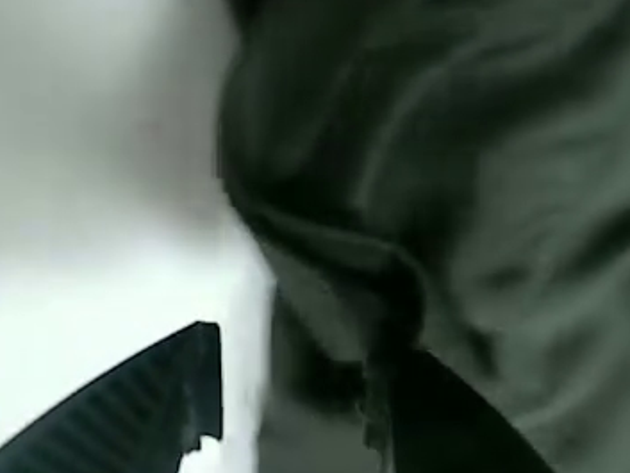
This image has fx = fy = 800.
**I want to know how far pixel (222, 125) is from the camera. Roughly is fine.**
roughly 13 cm

**How distant is pixel (90, 361) from pixel (266, 372)? Roughly is fine.**
roughly 3 cm

**between pixel (40, 33) and pixel (266, 372) which is further from camera**
pixel (266, 372)

**Camera distance of pixel (90, 361)? Roughly is fine.**
roughly 14 cm

**Estimate how far from the lens pixel (455, 343) is. Roughly is fine.**
roughly 13 cm

